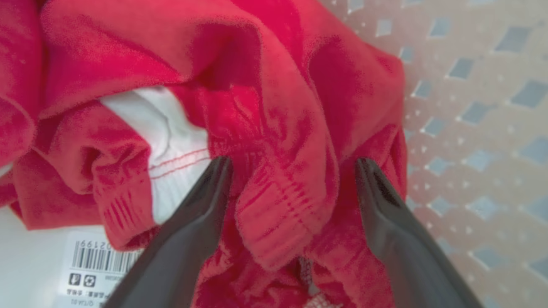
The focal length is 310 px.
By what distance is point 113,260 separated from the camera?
0.162m

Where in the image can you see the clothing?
[272,90]

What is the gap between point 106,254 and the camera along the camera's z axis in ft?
0.531

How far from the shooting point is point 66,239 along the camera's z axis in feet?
0.525

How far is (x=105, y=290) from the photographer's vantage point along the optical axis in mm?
157

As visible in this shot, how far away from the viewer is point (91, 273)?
0.519 feet

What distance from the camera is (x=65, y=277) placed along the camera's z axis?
0.510ft

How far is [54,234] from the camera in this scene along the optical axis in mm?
159
